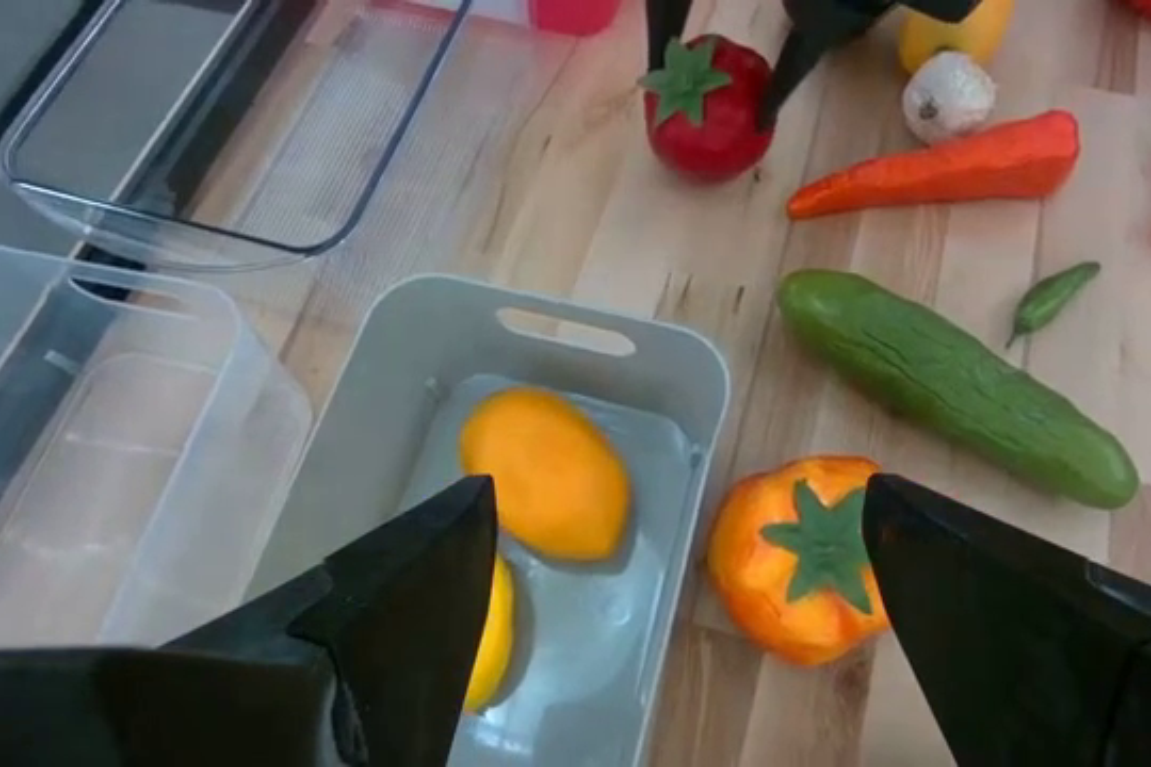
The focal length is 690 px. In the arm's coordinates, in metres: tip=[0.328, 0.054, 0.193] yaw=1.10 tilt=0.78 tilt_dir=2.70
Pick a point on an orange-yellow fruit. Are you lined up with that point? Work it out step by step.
Orange-yellow fruit: pixel (542, 469)
Spot straight below the gripper: (658, 621)
Gap right in the image ≈ -0.042 m
Gap up in the image ≈ 0.053 m
Image right, in the arm's axes = (cos(yaw), sin(yaw)) = (cos(1.10), sin(1.10)) = (0.454, 0.891)
Image up, in the arm's axes = (-sin(yaw), cos(yaw)) = (-0.891, 0.454)
Move = gap right × image right + gap up × image up = -0.042 × (0.454, 0.891) + 0.053 × (-0.891, 0.454) = (-0.066, -0.013) m
Goal = tip + move = (0.328, 0.054) + (-0.066, -0.013) = (0.262, 0.041) m
Distance to move = √((-0.066)² + (-0.013)²) = 0.067 m
Lined up (within 0.02 m)? 0.067 ≥ 0.02, so no
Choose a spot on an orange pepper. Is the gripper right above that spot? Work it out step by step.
Orange pepper: pixel (800, 559)
Spot straight below the gripper: (658, 621)
Gap right in the image ≈ 0.050 m
Gap up in the image ≈ 0.019 m
Image right, in the arm's axes = (cos(yaw), sin(yaw)) = (cos(1.10), sin(1.10)) = (0.454, 0.891)
Image up, in the arm's axes = (-sin(yaw), cos(yaw)) = (-0.891, 0.454)
Move = gap right × image right + gap up × image up = 0.050 × (0.454, 0.891) + 0.019 × (-0.891, 0.454) = (0.006, 0.053) m
Goal = tip + move = (0.328, 0.054) + (0.006, 0.053) = (0.334, 0.107) m
Distance to move = √(0.006² + 0.053²) = 0.053 m
Lined up (within 0.02 m)? 0.053 ≥ 0.02, so no
